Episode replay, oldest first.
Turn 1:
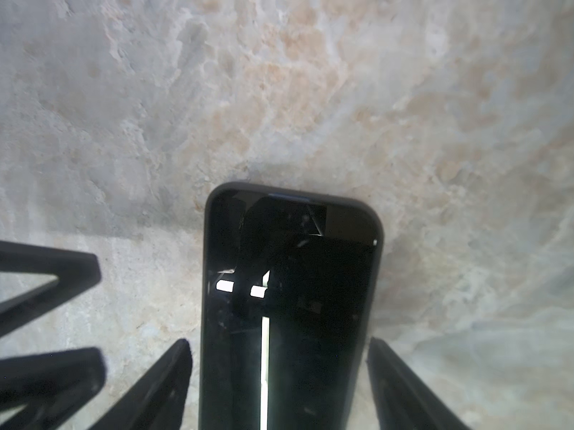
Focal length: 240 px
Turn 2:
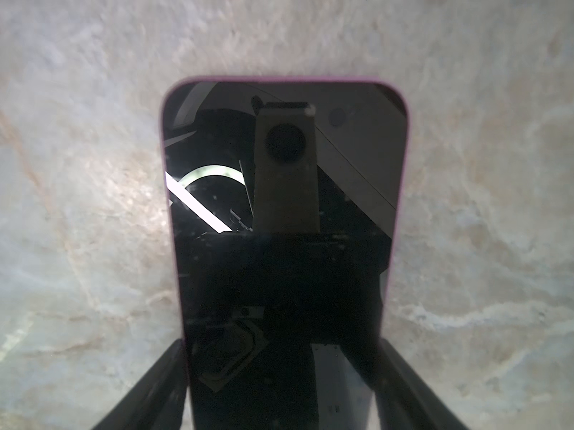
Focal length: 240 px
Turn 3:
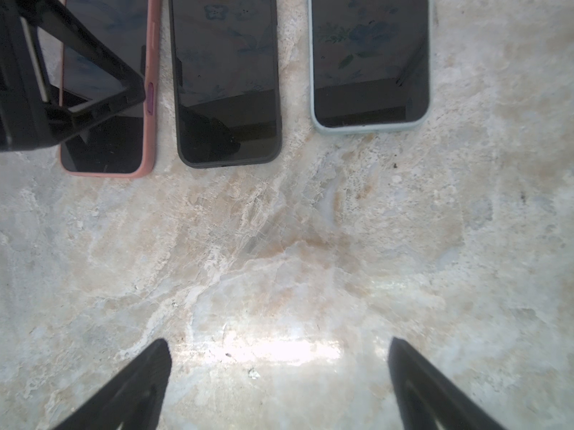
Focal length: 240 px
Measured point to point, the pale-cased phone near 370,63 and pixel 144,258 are eight inches apart.
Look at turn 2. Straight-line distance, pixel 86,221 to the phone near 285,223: three inches.
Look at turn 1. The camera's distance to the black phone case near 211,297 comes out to five inches.
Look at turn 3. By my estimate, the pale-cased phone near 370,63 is six inches from the camera.
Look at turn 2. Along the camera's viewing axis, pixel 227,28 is three inches out.
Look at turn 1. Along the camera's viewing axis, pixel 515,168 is three inches out.
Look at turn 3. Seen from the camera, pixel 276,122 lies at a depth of six inches.
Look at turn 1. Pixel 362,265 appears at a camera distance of four inches.
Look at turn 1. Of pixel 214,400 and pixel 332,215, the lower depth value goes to pixel 332,215.
